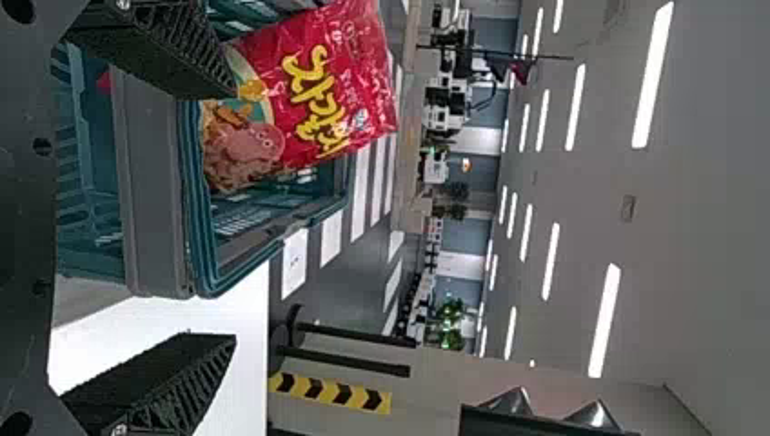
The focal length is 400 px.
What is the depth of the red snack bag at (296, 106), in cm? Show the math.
Actual span ≈ 14.5 cm
Opposite edges: (270, 27), (316, 163)
Span in the image = √((316 - 270)² + (163 - 27)²) = 144 px
Distance = focal length × actual span / span in the image = 400 × 14.5 / 144 = 40.3 cm
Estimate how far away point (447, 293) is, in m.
13.640
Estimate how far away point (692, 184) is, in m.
2.808
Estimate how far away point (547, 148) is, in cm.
755.1
